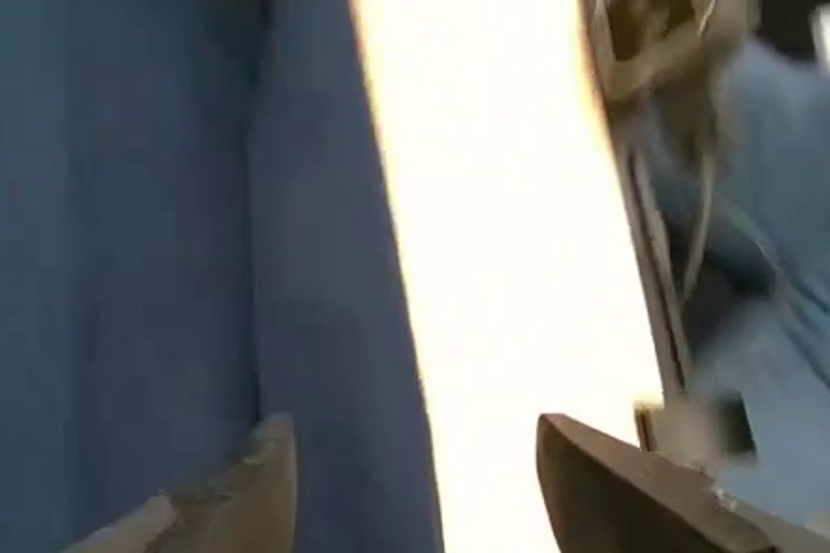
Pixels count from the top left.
(1) Lateral offset direction of the cloth @ (76, 275) relative to the TCP: left or right?
Solution: left
(2) I'd like to know the vertical offset, gripper frame, from my fingers' line to the cloth @ (76, 275). Use cm.
Solution: up: 2.1
(3) Along the gripper's pointing direction, how far is the fingertip plane from the cloth @ (76, 275), in cm? Digits only.
Solution: 4.9
